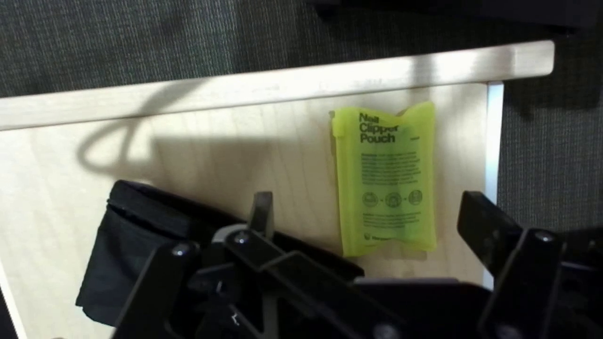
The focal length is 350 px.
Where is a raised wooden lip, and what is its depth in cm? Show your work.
Position in the image: (282, 85)
Edge pixels: (275, 70), (278, 101)
Apparent size = sqrt((278 - 275)^2 + (101 - 70)^2) = 31 px
Actual size: about 1.8 cm
Distance from the camera = focal length * actual size / apparent size = 350 * 1.8 / 31 = 20.3 cm
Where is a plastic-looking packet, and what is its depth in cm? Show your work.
Position in the image: (386, 181)
Edge pixels: (382, 112), (391, 239)
Apparent size = sqrt((391 - 382)^2 + (239 - 112)^2) = 127 px
Actual size: about 7.7 cm
Distance from the camera = focal length * actual size / apparent size = 350 * 7.7 / 127 = 21.2 cm
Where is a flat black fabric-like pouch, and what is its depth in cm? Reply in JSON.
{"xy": [125, 238], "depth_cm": 19.5}
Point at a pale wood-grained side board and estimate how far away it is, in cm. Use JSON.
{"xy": [47, 188], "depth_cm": 22.2}
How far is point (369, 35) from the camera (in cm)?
83.4
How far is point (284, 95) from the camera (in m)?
0.206
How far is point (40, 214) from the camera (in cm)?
22.7
